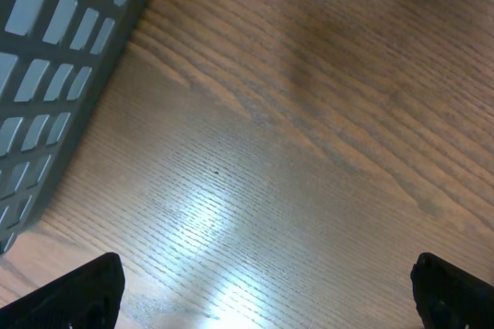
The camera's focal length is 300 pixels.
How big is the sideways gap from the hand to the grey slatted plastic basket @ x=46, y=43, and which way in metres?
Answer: Left 0.113 m
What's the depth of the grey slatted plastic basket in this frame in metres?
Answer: 0.153 m
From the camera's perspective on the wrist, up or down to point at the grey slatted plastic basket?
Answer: Up
